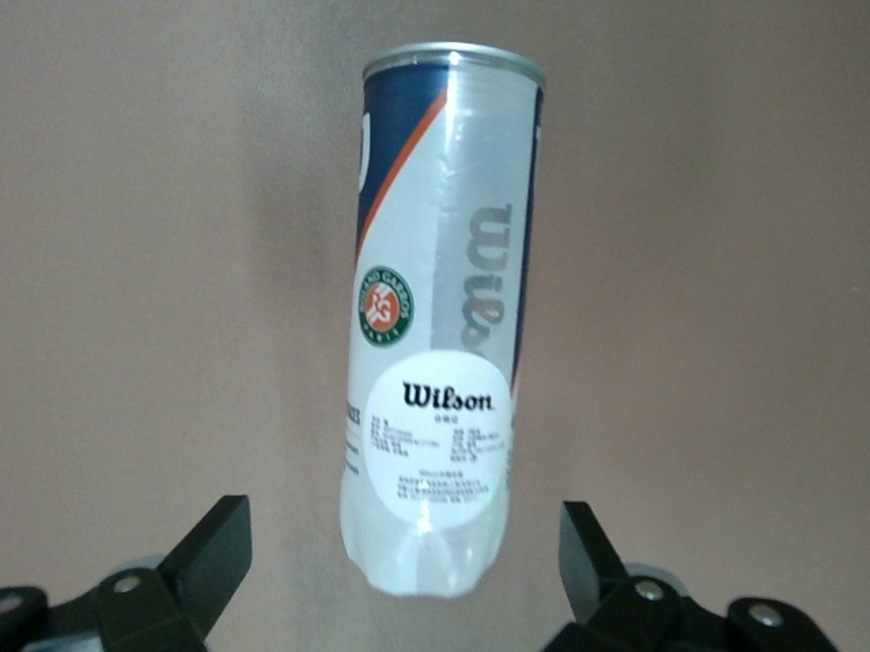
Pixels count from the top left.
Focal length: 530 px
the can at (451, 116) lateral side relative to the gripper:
right
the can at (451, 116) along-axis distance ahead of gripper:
4 centimeters
